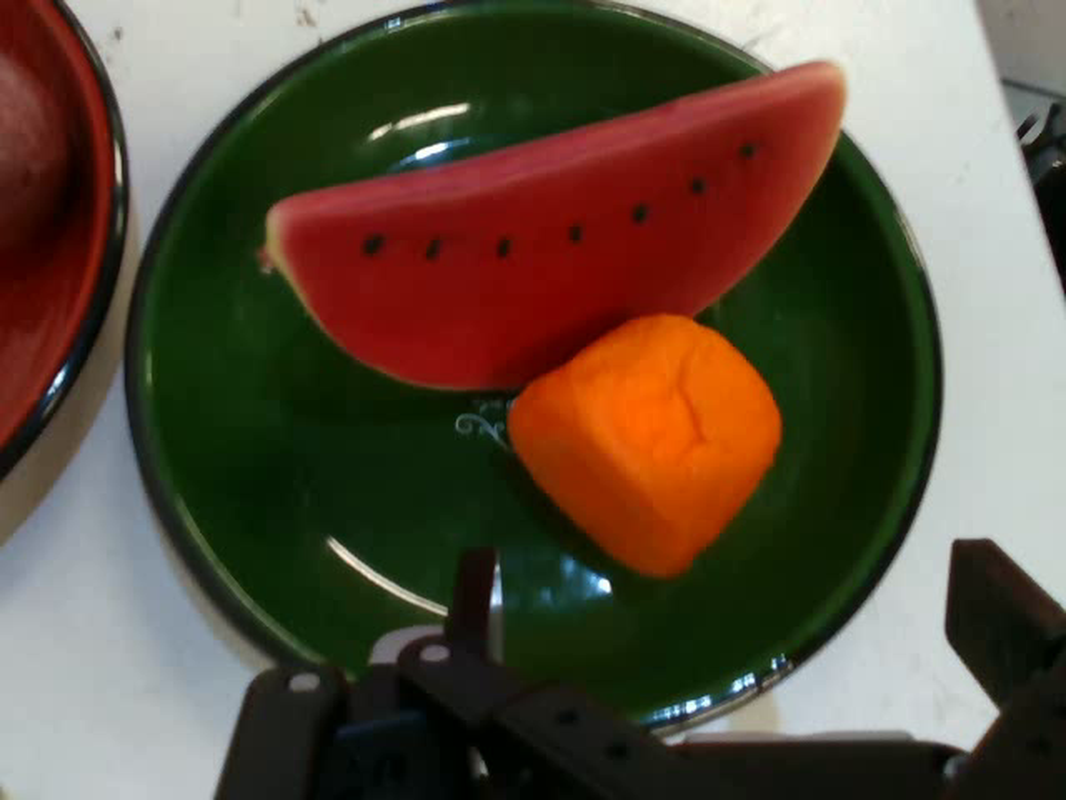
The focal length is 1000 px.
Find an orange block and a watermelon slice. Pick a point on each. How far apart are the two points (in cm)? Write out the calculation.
Orange block: pixel (645, 440), depth ≈ 24.1 cm
Watermelon slice: pixel (550, 249), depth ≈ 25.6 cm
Gap in the image plane ≈ 5.3 cm
Depth gap = 25.6 − 24.1 = 1.5 cm
Total distance = √(gap in the image plane² + depth gap²) = √(5.3² + 1.5²) = 5.5 cm
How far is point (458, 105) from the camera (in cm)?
33.2
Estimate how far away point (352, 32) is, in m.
0.31
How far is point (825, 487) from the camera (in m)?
0.30
